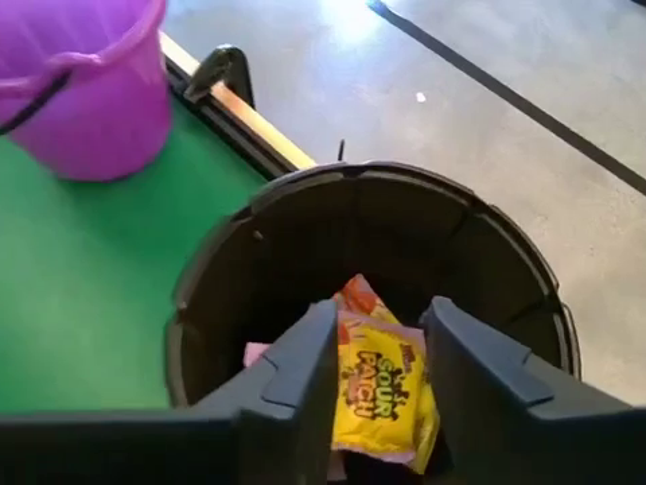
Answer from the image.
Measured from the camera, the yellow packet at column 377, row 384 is 0.259 metres away.
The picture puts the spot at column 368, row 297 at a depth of 0.319 metres.
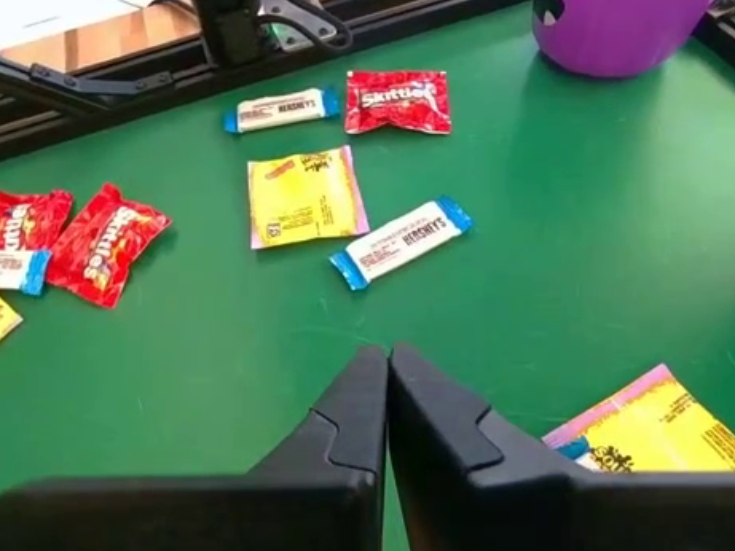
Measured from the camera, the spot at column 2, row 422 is 0.303 metres away.
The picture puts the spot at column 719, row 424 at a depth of 0.271 metres.
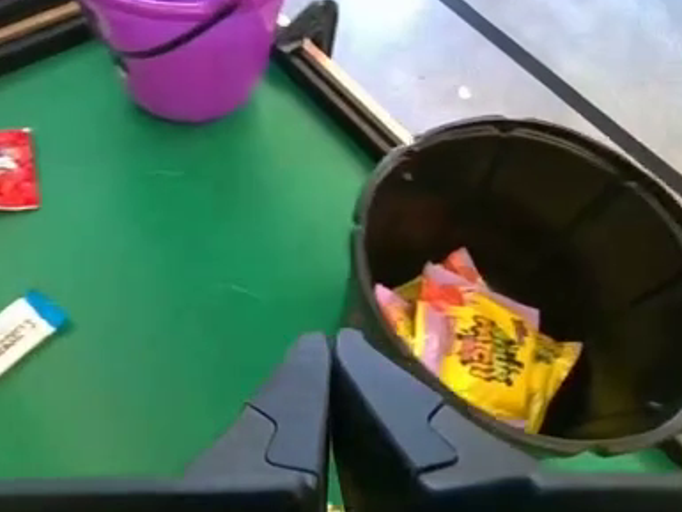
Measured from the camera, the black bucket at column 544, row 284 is 0.388 metres away.
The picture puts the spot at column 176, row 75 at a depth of 0.380 metres.
